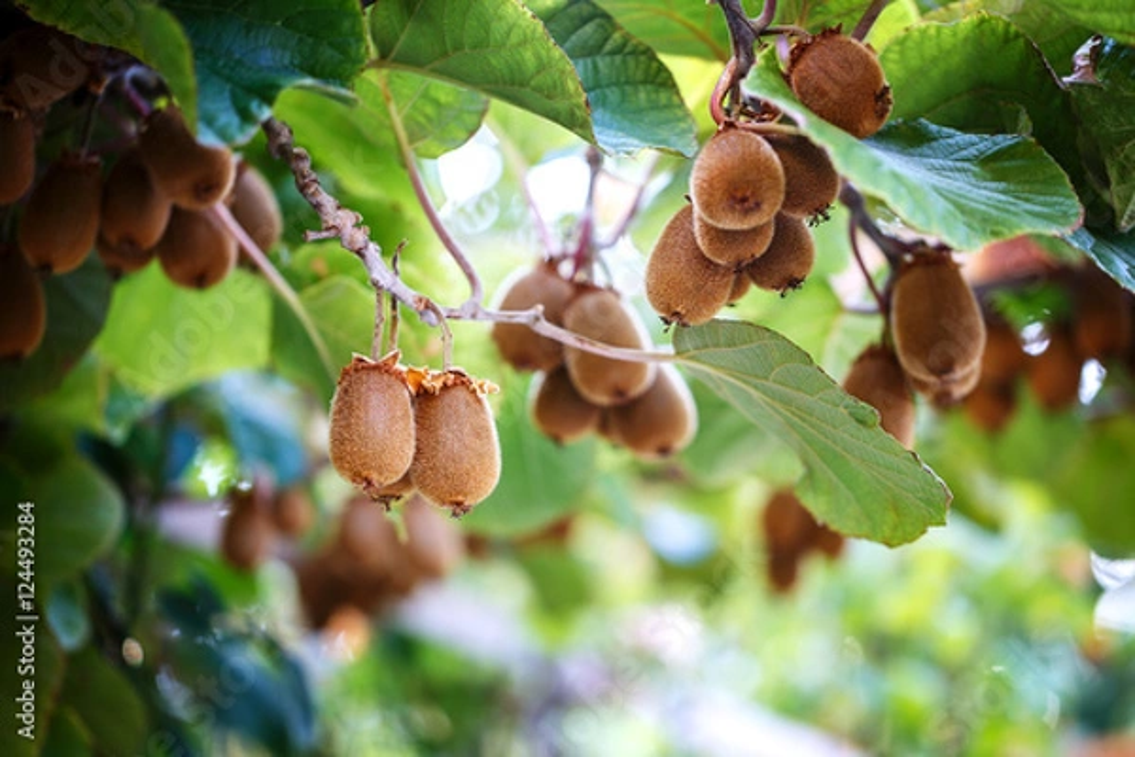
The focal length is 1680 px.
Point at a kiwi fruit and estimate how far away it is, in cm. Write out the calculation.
Location: (454, 443)
Endpoints: (451, 369), (460, 513)
Size in the image = √((460 − 451)² + (513 − 369)²) = 144 px
Real size ≈ 6.3 cm
Distance = focal length × real size / size in the image = 1680 × 6.3 / 144 = 73.5 cm
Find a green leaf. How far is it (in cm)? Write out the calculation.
Location: (941, 173)
Endpoints: (748, 82), (1077, 222)
Size in the image = √((1077 − 748)² + (222 − 82)²) = 358 px
Real size ≈ 15.1 cm
Distance = focal length × real size / size in the image = 1680 × 15.1 / 358 = 70.9 cm
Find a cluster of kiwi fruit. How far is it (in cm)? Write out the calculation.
Location: (763, 188)
Endpoints: (668, 320), (865, 48)
Size in the image = √((865 − 668)² + (320 − 48)²) = 336 px
Real size ≈ 14.6 cm
Distance = focal length × real size / size in the image = 1680 × 14.6 / 336 = 73.0 cm
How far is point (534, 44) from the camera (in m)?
0.762
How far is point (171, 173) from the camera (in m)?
0.812
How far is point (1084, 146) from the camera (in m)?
0.788
